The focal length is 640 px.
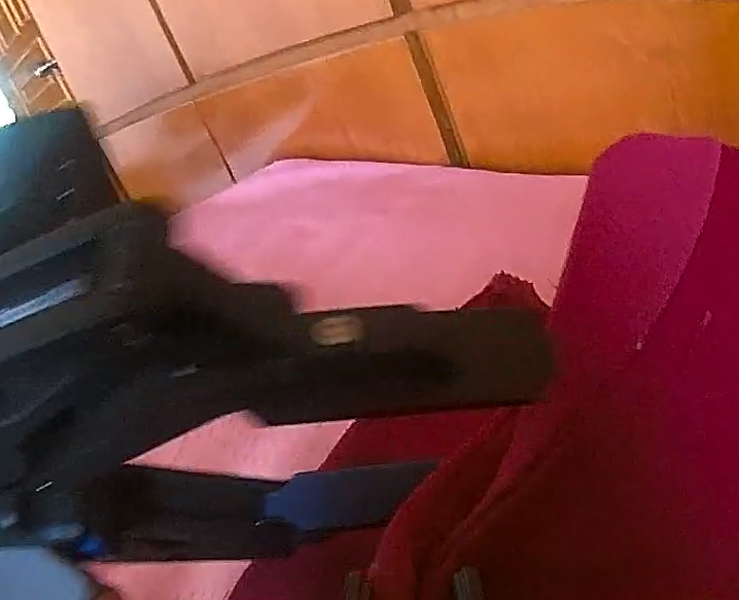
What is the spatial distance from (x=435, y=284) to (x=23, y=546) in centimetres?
30.6

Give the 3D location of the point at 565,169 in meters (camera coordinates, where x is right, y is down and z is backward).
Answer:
(0.177, -0.126, -0.559)

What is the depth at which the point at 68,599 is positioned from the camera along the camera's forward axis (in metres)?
0.113

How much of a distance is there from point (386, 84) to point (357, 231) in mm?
207

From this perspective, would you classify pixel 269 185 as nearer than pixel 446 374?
No

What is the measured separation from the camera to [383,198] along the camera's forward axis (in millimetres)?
565

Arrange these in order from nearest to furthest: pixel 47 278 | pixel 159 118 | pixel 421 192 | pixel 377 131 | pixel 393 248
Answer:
pixel 47 278
pixel 393 248
pixel 421 192
pixel 377 131
pixel 159 118

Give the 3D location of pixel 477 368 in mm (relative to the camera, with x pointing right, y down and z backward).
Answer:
(20, 13, -115)

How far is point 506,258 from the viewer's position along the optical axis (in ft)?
1.290

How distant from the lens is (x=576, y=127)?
0.527m

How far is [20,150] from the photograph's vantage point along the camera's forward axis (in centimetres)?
14.6

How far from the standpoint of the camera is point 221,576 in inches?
9.60

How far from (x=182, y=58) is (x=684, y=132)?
63.9 centimetres

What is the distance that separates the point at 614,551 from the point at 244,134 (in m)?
0.799

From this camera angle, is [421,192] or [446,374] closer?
[446,374]

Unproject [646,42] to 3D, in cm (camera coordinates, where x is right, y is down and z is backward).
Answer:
(21.0, -21.4, -43.9)

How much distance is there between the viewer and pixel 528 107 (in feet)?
1.796

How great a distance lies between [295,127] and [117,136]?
45.2 centimetres

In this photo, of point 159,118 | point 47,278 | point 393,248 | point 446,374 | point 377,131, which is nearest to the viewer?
point 47,278

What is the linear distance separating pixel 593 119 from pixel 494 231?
172 millimetres

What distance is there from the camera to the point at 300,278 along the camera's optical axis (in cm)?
47.6

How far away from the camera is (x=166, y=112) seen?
0.905m

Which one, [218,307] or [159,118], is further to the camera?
[159,118]
